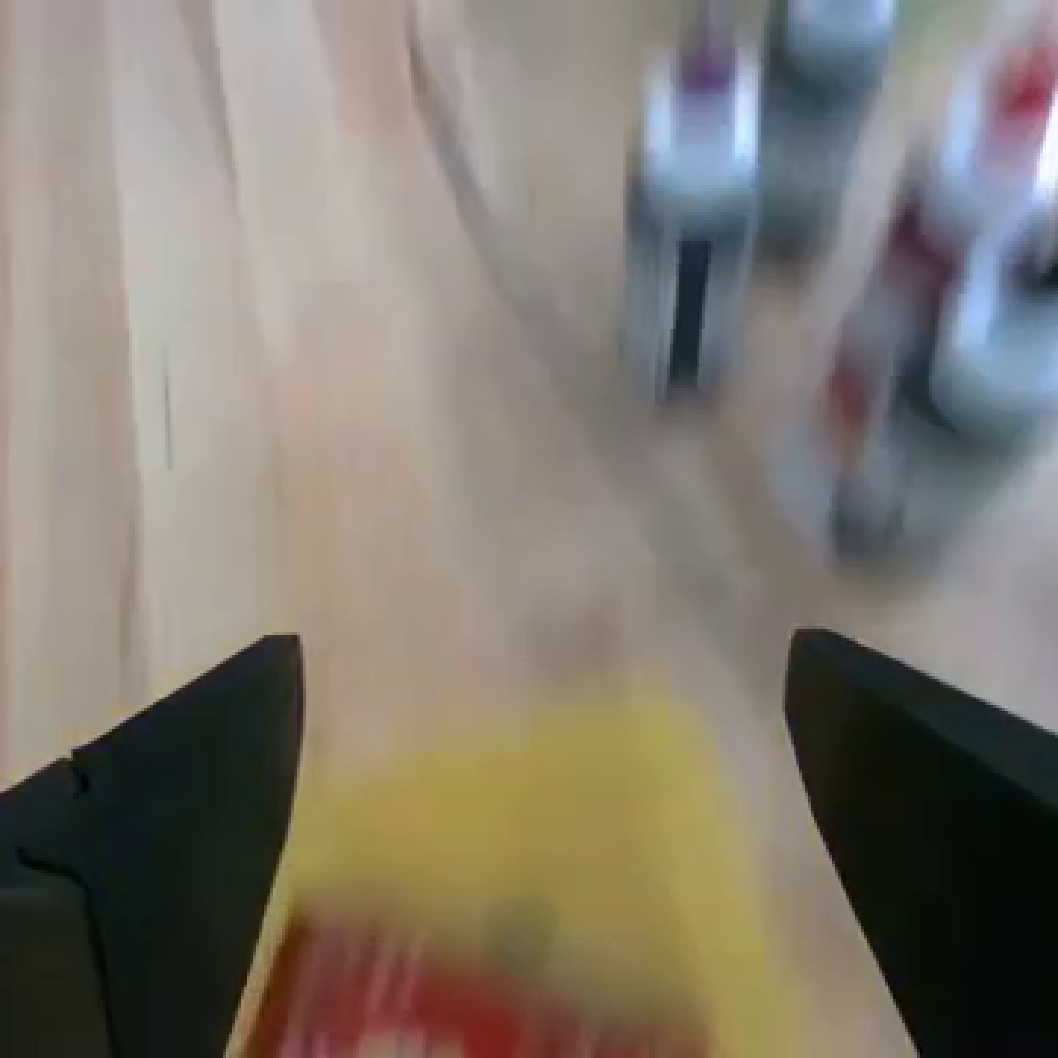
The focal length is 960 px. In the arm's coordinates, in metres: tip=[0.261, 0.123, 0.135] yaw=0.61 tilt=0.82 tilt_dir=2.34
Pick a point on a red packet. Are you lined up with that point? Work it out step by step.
Red packet: pixel (483, 985)
Going straight down, the gripper lands at: (620, 849)
Offset right in the picture ≈ -0.035 m
Offset up in the picture ≈ -0.031 m
Picture right, in the arm's axes = (cos(yaw), sin(yaw)) = (cos(0.61), sin(0.61)) = (0.820, 0.573)
Picture up, in the arm's axes = (-sin(yaw), cos(yaw)) = (-0.573, 0.820)
Move = offset right × picture right + offset up × picture up = -0.035 × (0.820, 0.573) + (-0.031) × (-0.573, 0.820) = (-0.011, -0.045) m
Target = tip + move = (0.261, 0.123) + (-0.011, -0.045) = (0.250, 0.078) m
Length of the move = √((-0.011)² + (-0.045)²) = 0.046 m
Lined up (within 0.02 m)? 0.046 ≥ 0.02, so no
